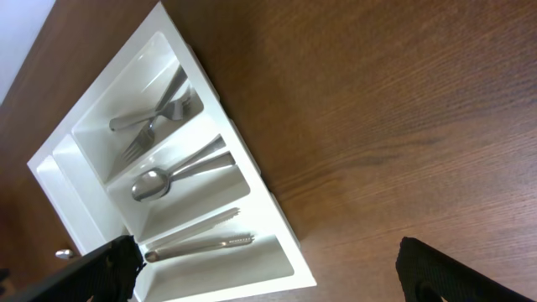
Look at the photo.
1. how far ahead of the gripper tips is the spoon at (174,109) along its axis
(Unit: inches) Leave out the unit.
10.7
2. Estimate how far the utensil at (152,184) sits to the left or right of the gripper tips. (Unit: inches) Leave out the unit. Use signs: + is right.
-6.6
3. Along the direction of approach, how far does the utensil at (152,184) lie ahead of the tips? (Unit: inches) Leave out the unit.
10.5
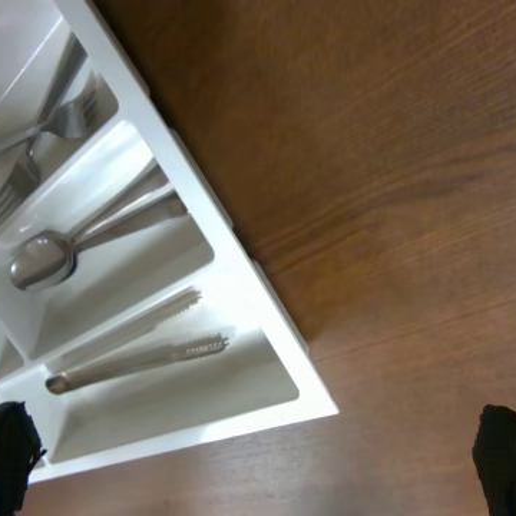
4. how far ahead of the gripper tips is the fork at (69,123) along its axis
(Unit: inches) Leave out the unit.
10.6
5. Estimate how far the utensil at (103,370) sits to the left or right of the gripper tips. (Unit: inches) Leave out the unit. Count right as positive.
-5.5
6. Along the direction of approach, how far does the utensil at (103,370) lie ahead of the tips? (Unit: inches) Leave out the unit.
10.9
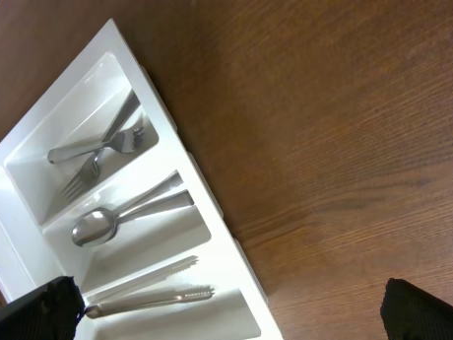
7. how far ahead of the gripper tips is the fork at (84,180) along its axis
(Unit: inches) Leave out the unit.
11.7
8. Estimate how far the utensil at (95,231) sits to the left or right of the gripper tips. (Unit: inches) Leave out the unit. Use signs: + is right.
-6.6
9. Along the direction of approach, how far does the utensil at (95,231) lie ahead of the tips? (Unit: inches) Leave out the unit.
10.3
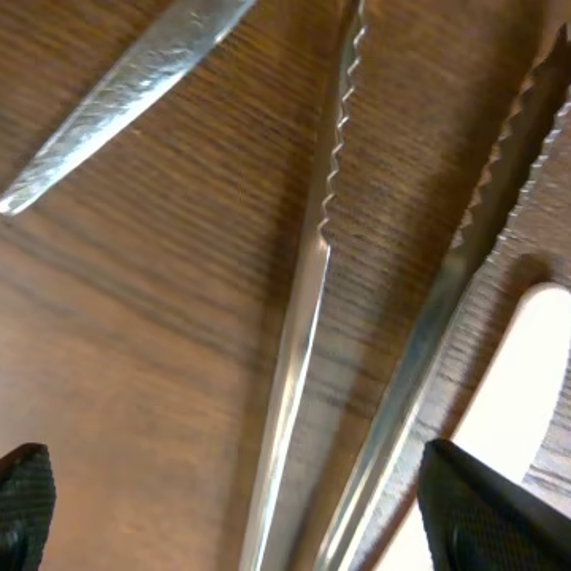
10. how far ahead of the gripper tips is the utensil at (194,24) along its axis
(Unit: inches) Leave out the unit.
1.8
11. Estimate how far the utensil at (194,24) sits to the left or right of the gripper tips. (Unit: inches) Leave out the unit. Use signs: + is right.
-0.3
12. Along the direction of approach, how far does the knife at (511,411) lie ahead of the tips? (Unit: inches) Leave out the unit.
1.3
